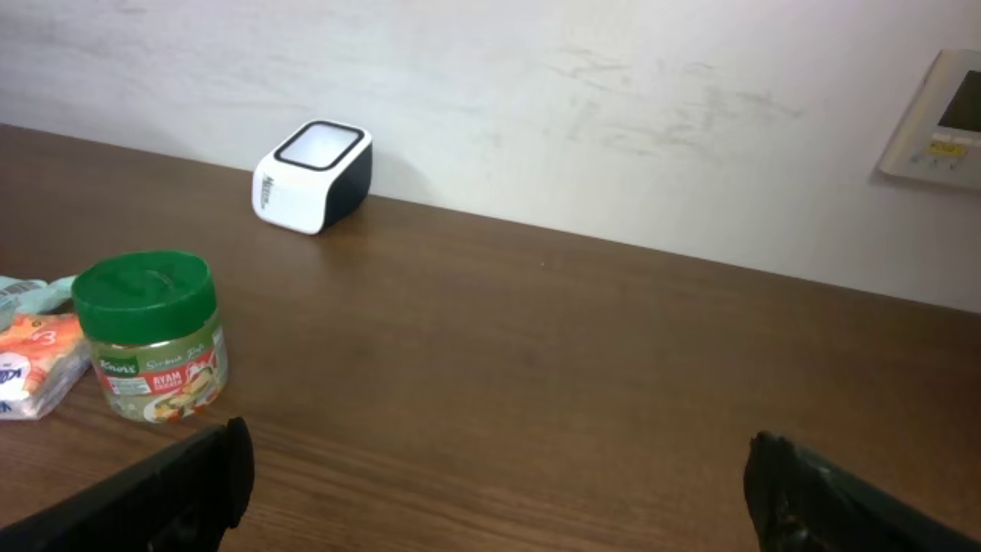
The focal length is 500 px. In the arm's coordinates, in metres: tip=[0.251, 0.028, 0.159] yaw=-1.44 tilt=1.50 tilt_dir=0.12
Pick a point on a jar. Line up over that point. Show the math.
Jar: at (144, 292)
Spot straight below the gripper: below the image
Gap right in the image ≈ -0.177 m
Gap up in the image ≈ 0.162 m
Image right, in the arm's axes = (cos(yaw), sin(yaw)) = (cos(-1.44), sin(-1.44)) = (0.130, -0.991)
Image up, in the arm's axes = (-sin(yaw), cos(yaw)) = (0.991, 0.130)
Move = gap right * image right + gap up * image up = -0.177 * (0.130, -0.991) + 0.162 * (0.991, 0.130) = (0.138, 0.196) m
Target = tip + move = (0.251, 0.028) + (0.138, 0.196) = (0.389, 0.224) m
Distance to move = sqrt(0.138^2 + 0.196^2) = 0.240 m
Lined up before the move (within 0.02 m)? 0.240 >= 0.02, so no
